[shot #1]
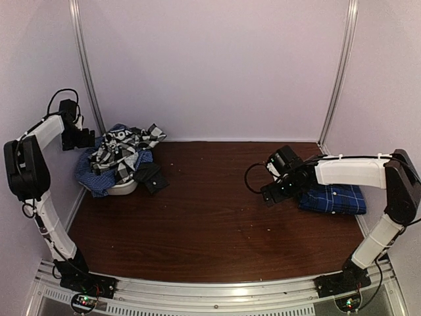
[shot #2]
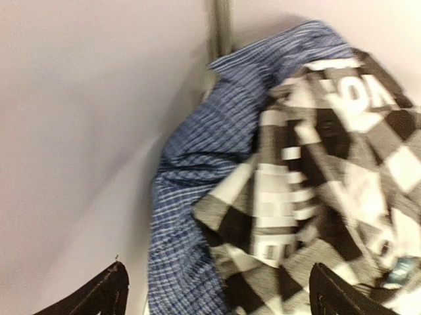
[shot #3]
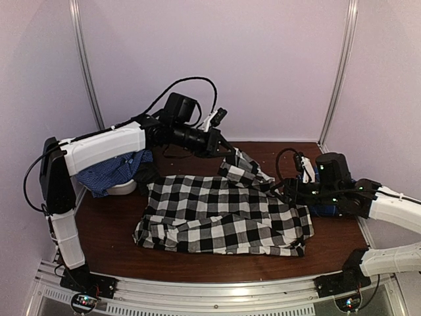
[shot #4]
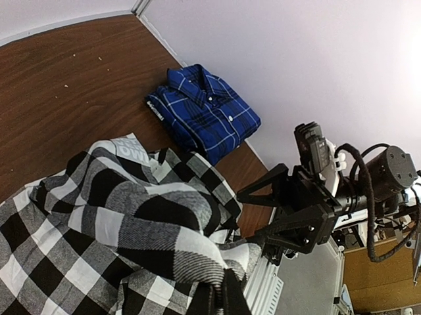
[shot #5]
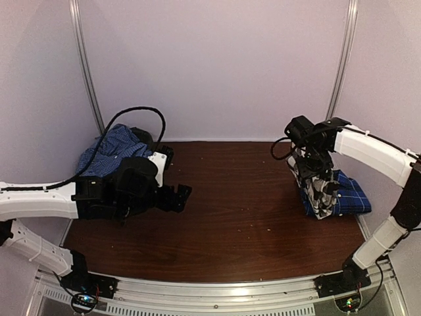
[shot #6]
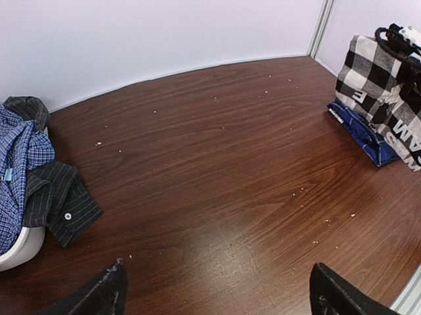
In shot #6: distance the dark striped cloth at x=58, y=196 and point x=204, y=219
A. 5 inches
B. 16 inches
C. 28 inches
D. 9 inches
D. 9 inches

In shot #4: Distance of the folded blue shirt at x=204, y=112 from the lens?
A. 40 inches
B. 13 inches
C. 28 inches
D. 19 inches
D. 19 inches

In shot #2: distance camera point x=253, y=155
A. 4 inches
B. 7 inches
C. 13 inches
B. 7 inches

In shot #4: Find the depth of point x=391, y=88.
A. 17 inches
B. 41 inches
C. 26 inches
A. 17 inches

